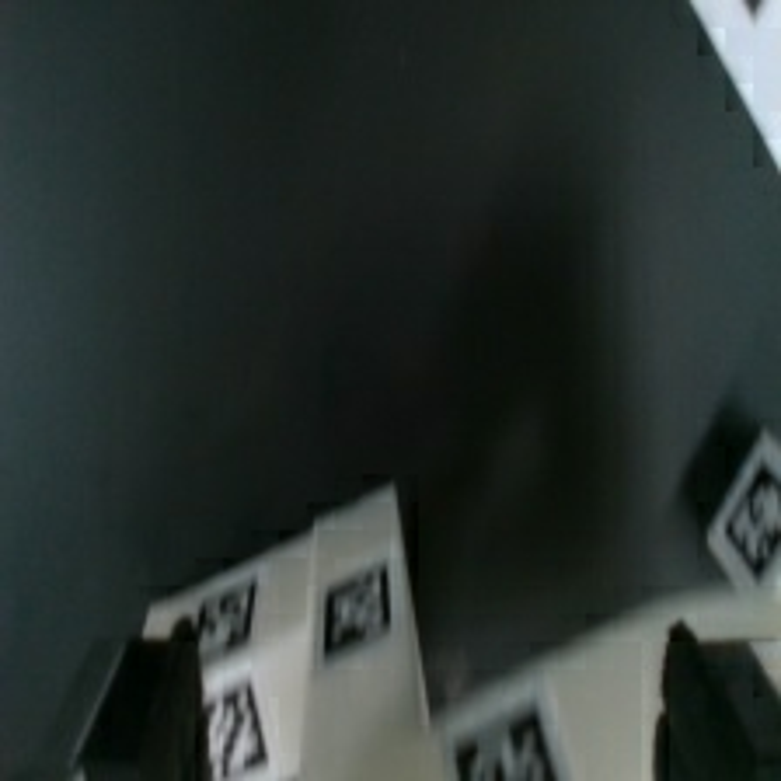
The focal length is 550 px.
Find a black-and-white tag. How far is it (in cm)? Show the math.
Location: (357, 611)
Edge pixels: (325, 611), (388, 611)
Size in pixels = 388 − 325 = 63 px
Actual size ≈ 2.1 cm
Distance from the camera = focal length × actual size ÷ size in pixels = 550 × 2.1 ÷ 63 = 18.3 cm
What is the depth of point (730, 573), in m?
0.203
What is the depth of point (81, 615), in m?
0.198
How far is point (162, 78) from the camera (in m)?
0.167
